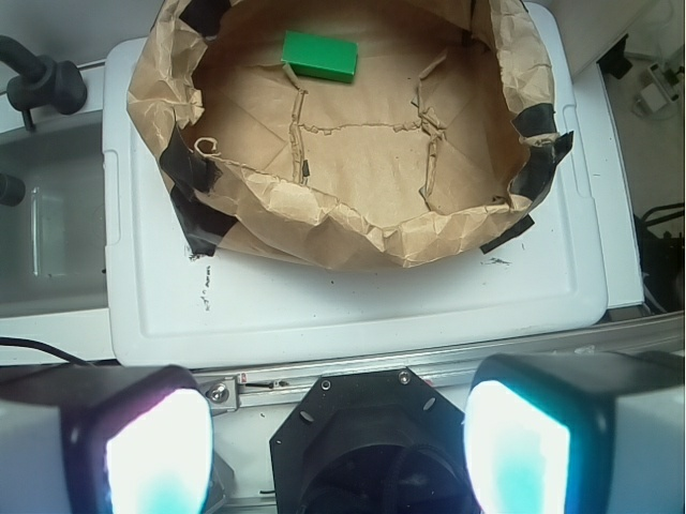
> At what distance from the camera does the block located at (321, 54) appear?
28.9 centimeters.
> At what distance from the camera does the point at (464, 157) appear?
29.1 centimeters.
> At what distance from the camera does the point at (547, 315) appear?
28.1 centimeters.
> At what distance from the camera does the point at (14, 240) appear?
29.7 centimeters.
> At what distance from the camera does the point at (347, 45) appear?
29.1 centimeters.
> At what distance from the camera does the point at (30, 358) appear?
28.6 centimeters.
